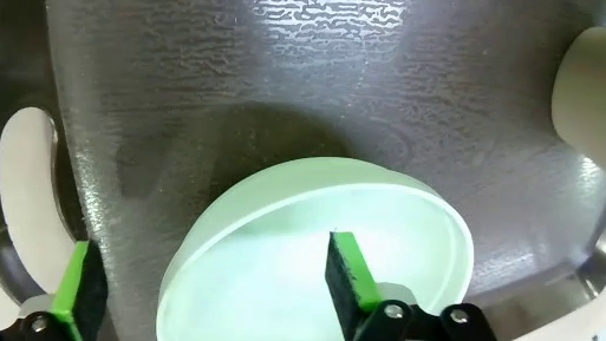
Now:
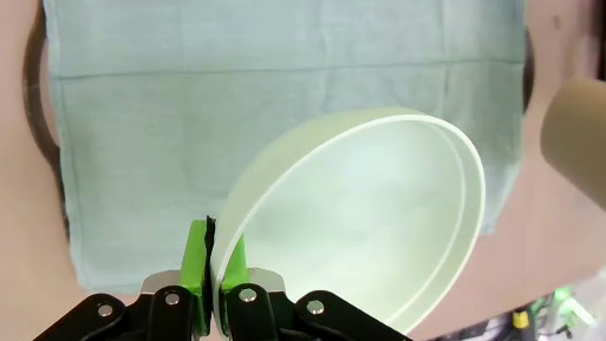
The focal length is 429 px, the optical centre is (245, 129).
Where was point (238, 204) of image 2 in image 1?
moved
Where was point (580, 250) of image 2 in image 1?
out of view
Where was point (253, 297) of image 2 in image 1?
on the gripper
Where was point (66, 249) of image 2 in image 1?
out of view
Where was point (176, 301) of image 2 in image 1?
on the gripper
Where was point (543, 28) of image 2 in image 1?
out of view
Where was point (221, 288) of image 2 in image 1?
on the gripper
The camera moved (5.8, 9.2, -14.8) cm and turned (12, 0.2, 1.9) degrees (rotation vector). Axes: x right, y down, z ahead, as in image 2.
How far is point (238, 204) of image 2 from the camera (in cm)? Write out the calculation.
Match in image 1: it moved, so can't triangulate
Depth by eye ≈ 13.1 cm
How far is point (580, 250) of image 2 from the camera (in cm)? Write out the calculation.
Match in image 1: out of view, so can't triangulate
Depth by eye ≈ 45.1 cm
